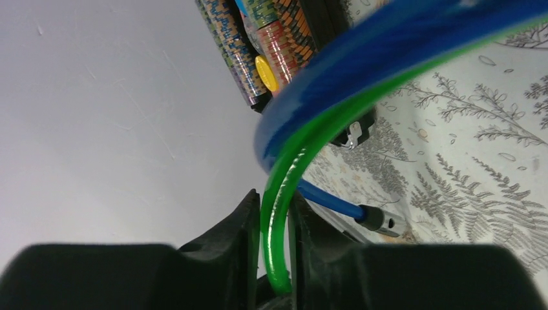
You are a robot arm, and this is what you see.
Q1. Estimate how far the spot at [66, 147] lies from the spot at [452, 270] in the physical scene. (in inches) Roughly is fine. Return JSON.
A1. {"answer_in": 25}

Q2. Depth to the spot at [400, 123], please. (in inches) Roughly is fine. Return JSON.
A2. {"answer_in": 9}

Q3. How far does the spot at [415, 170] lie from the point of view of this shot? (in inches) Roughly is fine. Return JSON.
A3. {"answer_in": 10}

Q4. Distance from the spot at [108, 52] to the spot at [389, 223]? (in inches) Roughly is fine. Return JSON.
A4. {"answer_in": 21}

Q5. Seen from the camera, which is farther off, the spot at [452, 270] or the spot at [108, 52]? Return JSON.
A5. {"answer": "spot at [108, 52]"}

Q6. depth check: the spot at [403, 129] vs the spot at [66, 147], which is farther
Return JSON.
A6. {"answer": "spot at [66, 147]"}

